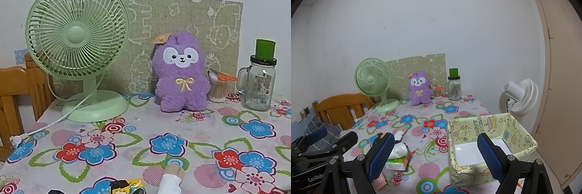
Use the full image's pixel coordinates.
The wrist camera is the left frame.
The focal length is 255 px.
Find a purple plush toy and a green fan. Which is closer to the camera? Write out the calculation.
Purple plush toy: at (181, 75), depth ≈ 62.4 cm
Green fan: at (80, 50), depth ≈ 46.9 cm
Depths: 46.9 < 62.4
Answer: green fan
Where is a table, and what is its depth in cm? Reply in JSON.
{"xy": [254, 158], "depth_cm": 46.5}
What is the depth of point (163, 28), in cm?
68.8
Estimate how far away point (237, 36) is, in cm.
72.0
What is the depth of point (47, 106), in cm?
69.4
